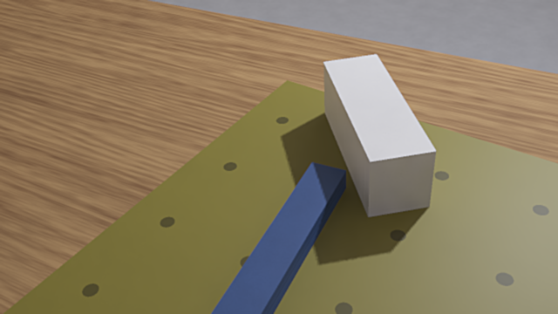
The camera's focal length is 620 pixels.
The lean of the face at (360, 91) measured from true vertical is 90°.
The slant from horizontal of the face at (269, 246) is 0°.
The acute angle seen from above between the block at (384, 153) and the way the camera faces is 7°.
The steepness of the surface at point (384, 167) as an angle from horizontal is 90°.
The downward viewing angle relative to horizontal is 38°.
